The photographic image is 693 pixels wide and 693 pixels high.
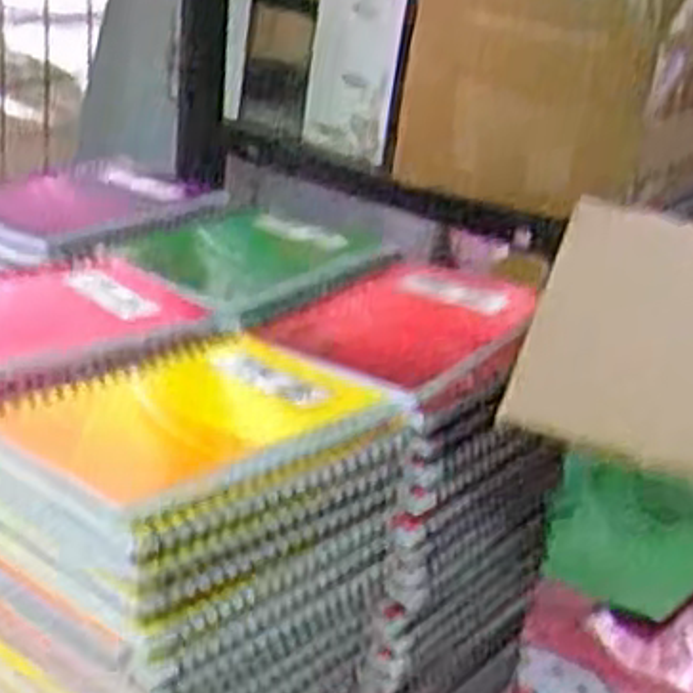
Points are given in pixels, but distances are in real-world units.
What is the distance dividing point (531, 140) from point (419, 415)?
2.349ft

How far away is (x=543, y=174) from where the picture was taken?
46.34 inches

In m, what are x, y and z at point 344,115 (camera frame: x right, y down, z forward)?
(-0.002, -0.222, 1.285)

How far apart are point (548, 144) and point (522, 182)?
4.3 centimetres

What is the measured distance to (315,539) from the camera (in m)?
0.458

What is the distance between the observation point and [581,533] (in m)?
1.017

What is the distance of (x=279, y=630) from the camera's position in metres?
0.459

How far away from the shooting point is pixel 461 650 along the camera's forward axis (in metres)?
0.594

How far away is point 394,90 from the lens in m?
1.244

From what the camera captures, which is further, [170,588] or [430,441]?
[430,441]

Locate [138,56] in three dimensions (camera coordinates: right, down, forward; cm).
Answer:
(-22.5, -31.2, 143.2)

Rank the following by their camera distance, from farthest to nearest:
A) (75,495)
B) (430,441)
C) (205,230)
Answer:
1. (205,230)
2. (430,441)
3. (75,495)

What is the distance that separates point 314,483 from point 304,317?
138 millimetres

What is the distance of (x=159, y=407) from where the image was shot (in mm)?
466

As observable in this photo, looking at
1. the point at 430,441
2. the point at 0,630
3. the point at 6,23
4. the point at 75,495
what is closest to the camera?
the point at 75,495

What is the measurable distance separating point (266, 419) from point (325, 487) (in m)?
0.034

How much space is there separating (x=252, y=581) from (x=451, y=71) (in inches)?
32.58

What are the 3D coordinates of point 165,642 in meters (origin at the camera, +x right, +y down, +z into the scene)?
(-0.058, 0.094, 0.409)

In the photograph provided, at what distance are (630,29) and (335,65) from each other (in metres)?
0.322

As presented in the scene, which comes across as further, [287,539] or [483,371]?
[483,371]

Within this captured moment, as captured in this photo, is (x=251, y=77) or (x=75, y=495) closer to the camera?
(x=75, y=495)

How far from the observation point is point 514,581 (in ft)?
2.009

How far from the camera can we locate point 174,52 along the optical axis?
1.413 m
